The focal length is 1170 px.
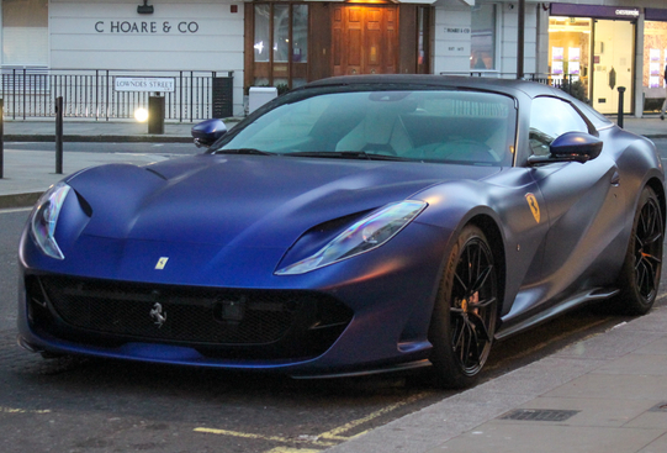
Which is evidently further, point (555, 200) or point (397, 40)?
point (397, 40)

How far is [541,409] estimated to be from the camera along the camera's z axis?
4.22 meters

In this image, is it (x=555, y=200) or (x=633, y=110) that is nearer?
(x=555, y=200)

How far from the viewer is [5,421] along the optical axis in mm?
4301

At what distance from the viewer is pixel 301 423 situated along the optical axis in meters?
4.34

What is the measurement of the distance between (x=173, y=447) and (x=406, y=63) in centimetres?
2784

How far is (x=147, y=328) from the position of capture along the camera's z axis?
4.52 m

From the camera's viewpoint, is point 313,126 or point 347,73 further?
point 347,73

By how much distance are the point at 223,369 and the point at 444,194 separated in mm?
1145

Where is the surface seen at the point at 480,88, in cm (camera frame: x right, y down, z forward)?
(75, -71, 598)

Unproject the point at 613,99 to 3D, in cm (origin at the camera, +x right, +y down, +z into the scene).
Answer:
(915, -415, 3811)

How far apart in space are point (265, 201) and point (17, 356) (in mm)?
1535

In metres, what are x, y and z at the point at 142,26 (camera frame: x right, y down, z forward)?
(-5.11, -5.34, 31.22)

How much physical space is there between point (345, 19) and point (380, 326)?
27034 mm

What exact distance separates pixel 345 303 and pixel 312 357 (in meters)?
0.26

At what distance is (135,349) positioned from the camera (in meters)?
4.54

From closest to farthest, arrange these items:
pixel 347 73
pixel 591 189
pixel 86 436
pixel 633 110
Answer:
pixel 86 436 → pixel 591 189 → pixel 347 73 → pixel 633 110

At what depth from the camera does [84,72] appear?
31.5 meters

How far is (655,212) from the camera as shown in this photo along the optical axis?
272 inches

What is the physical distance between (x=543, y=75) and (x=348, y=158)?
29.6m

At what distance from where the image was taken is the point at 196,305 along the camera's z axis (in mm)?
4423

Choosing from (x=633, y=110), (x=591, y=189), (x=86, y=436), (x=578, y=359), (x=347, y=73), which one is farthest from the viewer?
(x=633, y=110)

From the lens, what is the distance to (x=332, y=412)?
4515mm
